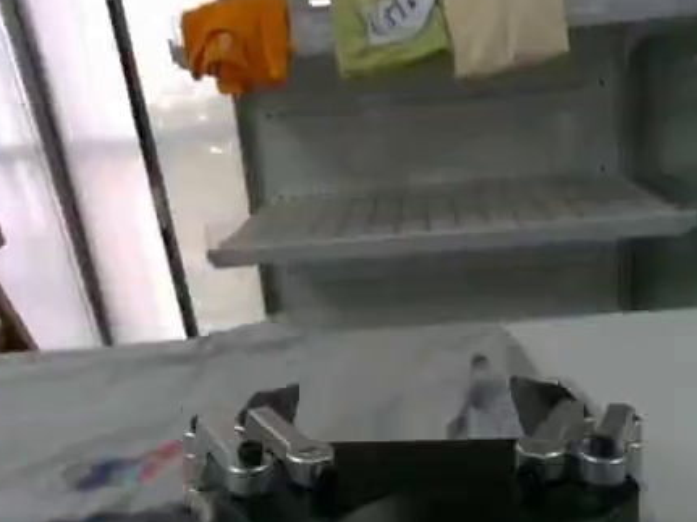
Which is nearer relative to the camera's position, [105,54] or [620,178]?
[620,178]

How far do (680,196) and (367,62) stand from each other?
2.092 ft

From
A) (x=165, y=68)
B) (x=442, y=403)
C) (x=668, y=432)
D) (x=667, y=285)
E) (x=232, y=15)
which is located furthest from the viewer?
(x=165, y=68)

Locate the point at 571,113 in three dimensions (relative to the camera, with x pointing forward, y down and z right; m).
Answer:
(1.214, -0.342, 0.520)

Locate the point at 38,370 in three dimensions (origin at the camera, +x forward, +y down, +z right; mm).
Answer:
(479, 95, -266)

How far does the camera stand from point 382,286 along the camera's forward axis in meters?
1.39

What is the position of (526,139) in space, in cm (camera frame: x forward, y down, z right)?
(124.9, -28.7, 42.3)

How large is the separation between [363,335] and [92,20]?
4.988ft

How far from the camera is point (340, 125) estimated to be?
4.294 ft

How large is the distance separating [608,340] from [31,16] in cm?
180.2

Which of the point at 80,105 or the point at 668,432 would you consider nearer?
the point at 668,432

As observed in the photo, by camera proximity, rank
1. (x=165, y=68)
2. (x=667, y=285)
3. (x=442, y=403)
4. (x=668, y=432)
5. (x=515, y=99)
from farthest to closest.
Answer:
(x=165, y=68)
(x=515, y=99)
(x=667, y=285)
(x=442, y=403)
(x=668, y=432)

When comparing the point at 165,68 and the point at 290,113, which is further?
the point at 165,68

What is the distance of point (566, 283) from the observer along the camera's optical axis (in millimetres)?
1308

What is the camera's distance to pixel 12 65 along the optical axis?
168.2cm

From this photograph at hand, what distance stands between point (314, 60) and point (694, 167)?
2.297 feet

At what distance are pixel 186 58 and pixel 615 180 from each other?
92.1 cm

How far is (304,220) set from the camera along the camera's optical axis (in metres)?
1.15

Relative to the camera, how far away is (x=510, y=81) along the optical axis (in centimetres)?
121.7

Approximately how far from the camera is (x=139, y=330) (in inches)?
73.22

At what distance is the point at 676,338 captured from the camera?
0.38 m

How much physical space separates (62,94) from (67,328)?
78.3cm

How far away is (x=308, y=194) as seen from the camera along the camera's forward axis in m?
1.37
